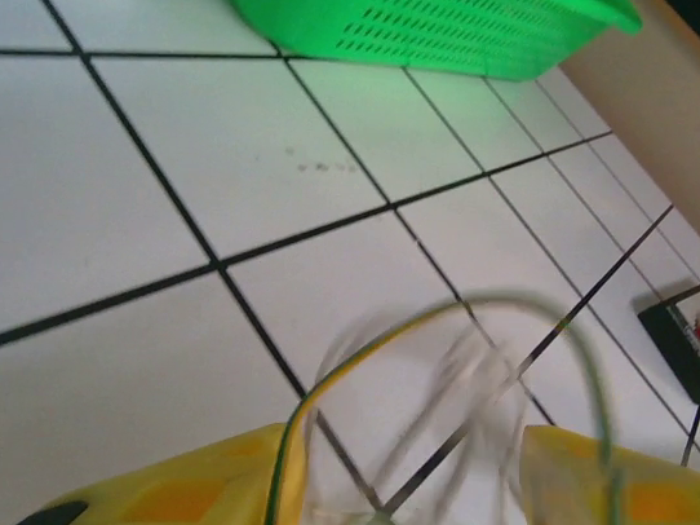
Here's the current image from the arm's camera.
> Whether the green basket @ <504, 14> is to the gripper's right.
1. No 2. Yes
2
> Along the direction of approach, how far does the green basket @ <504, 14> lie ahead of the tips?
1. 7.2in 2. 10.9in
2
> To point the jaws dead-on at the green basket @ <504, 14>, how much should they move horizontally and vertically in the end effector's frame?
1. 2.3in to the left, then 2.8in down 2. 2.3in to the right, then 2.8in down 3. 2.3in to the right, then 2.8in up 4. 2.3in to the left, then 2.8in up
3
